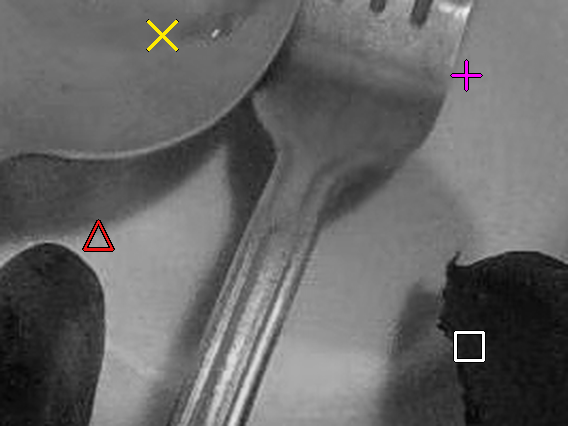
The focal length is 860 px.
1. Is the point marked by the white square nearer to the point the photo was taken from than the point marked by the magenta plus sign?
Yes.
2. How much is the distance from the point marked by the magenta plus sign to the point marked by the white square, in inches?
1.8 inches.
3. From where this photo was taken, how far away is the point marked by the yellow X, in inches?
5.0 inches.
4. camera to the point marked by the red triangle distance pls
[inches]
4.6 inches.
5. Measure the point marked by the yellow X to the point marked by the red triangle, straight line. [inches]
1.2 inches.
